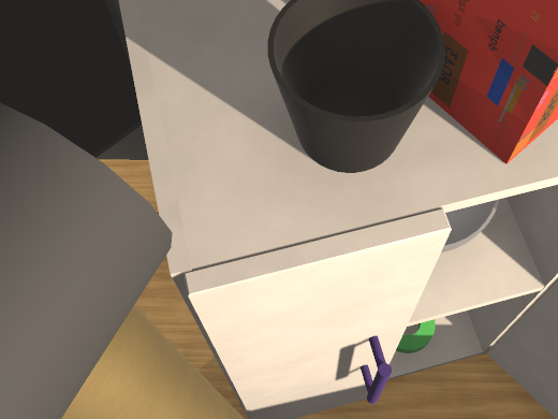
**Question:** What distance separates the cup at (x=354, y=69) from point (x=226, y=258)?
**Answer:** 13.8 cm

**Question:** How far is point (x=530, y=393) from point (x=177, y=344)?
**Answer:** 45.4 cm

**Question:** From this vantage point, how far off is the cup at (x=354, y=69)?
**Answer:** 42.2 cm

